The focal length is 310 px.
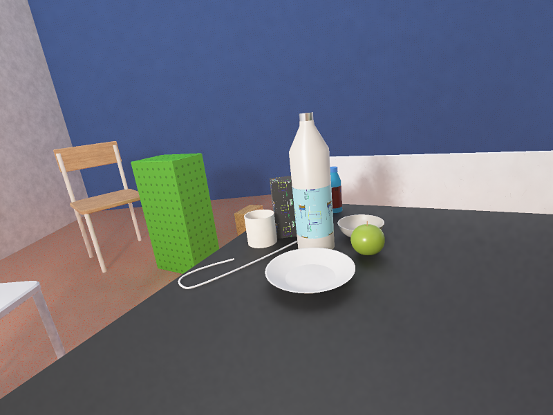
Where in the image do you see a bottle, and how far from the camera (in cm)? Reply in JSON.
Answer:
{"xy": [336, 190], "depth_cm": 93.1}

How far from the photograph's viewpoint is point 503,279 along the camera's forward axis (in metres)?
0.537

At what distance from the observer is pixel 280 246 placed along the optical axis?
76.4 cm

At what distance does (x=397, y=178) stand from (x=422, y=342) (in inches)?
31.30

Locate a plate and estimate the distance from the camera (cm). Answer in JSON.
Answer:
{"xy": [310, 270], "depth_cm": 62.9}

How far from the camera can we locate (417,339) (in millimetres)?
426

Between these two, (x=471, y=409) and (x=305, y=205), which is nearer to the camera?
(x=471, y=409)

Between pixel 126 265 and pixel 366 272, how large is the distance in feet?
6.775

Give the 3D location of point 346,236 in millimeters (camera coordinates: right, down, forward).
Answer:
(178, 74, 776)

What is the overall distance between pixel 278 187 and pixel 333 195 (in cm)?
23.9

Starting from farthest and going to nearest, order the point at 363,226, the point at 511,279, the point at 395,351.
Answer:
the point at 363,226 → the point at 511,279 → the point at 395,351

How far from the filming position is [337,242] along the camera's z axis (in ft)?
2.464

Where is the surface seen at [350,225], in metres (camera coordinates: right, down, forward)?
(0.194, 0.048, 0.807)

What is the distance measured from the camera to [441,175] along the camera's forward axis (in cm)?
104.8

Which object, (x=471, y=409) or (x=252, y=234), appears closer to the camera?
(x=471, y=409)

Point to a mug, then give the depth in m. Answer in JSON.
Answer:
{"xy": [260, 228], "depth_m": 0.752}

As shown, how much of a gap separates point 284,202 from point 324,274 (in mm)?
240

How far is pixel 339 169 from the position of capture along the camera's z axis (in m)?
1.213

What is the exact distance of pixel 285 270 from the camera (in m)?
0.634

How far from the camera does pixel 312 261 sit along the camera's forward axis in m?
0.658
